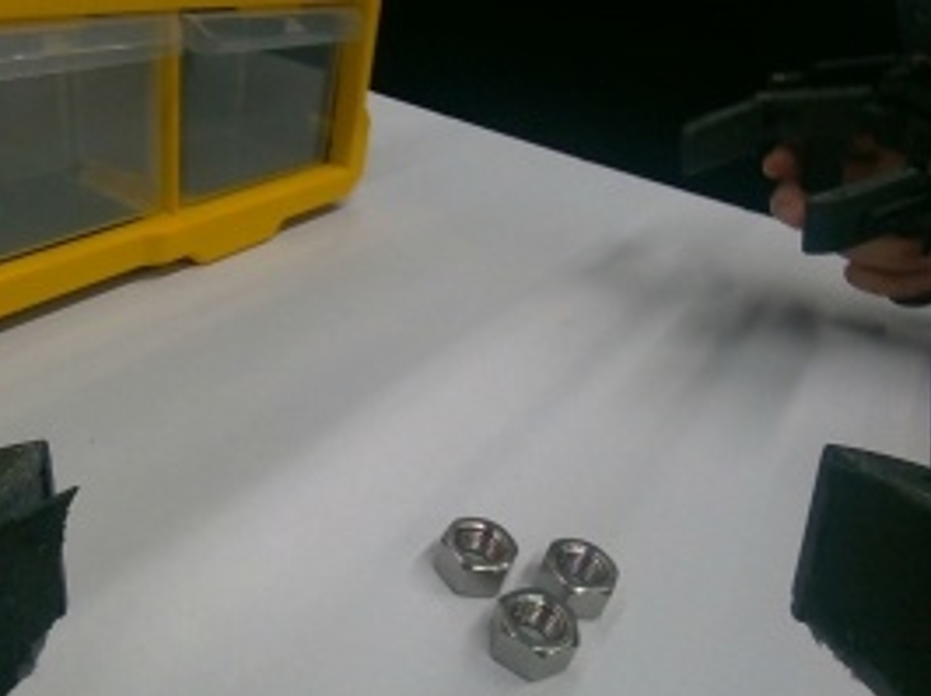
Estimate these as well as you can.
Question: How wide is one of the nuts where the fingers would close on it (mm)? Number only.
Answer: 22

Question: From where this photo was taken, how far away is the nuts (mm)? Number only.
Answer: 196

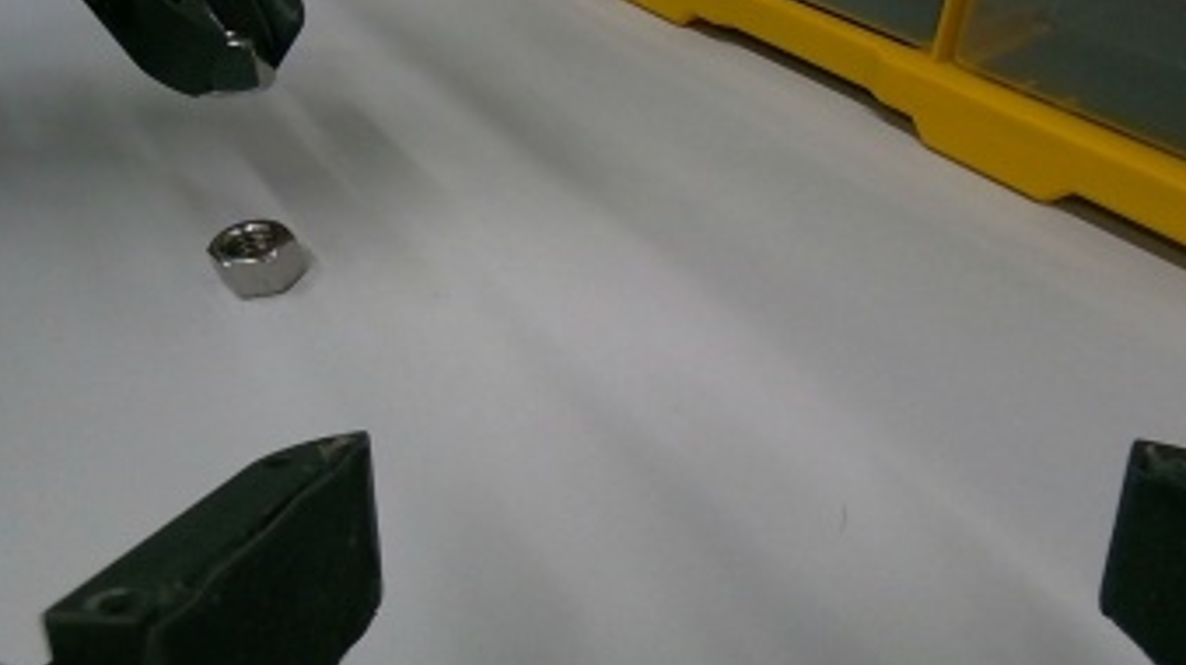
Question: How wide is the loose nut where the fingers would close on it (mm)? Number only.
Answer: 23

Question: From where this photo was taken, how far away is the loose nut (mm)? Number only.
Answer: 207

